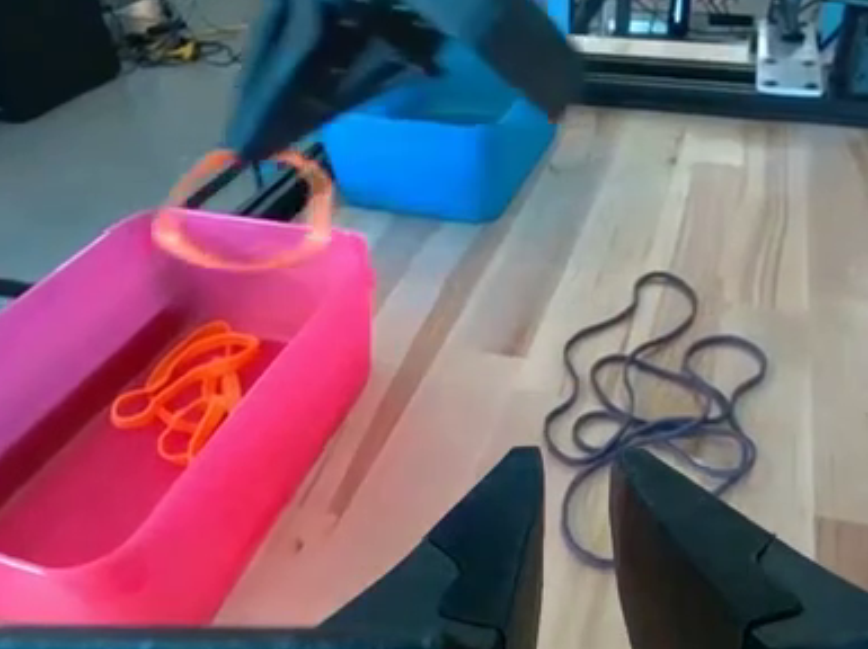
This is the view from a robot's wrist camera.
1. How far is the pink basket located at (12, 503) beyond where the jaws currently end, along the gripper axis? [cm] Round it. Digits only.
16
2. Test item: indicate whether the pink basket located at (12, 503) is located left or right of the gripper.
left
